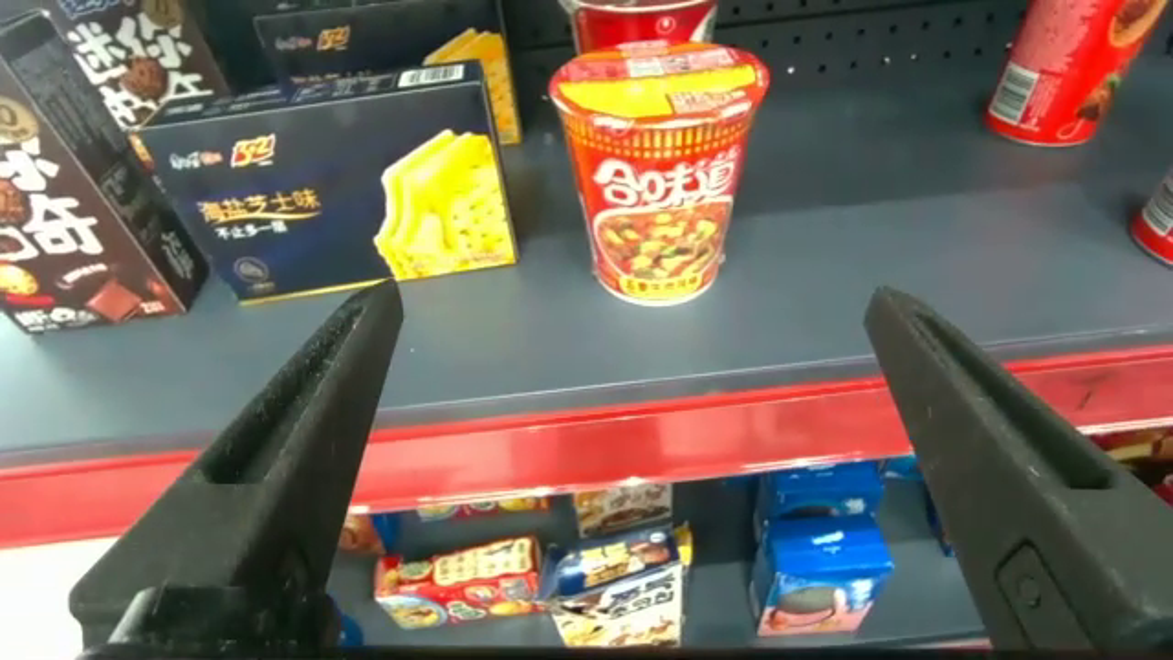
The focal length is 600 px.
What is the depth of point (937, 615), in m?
0.59
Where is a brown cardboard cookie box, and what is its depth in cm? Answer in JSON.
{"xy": [76, 165], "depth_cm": 27.4}
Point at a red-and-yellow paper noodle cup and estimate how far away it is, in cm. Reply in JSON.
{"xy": [655, 165], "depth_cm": 24.6}
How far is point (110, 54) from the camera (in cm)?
36.9
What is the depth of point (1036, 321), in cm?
29.0
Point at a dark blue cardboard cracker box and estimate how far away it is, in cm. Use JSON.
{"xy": [314, 184], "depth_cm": 29.5}
